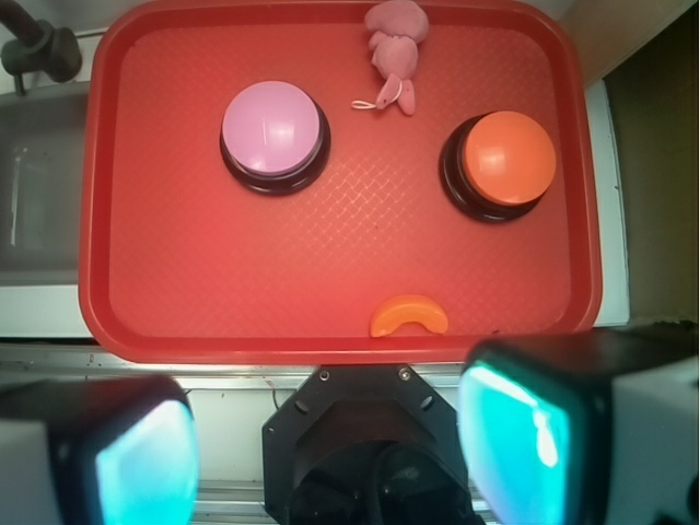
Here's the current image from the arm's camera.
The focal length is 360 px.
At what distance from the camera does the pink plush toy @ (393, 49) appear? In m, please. Roughly 0.264m.
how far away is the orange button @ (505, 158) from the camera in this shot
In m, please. Roughly 0.256m.
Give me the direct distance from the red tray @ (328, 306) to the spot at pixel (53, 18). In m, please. Roughly 0.354m.
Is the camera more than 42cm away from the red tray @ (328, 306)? No.
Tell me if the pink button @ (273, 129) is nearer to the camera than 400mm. Yes.
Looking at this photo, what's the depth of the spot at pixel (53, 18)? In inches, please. Roughly 11.2in.
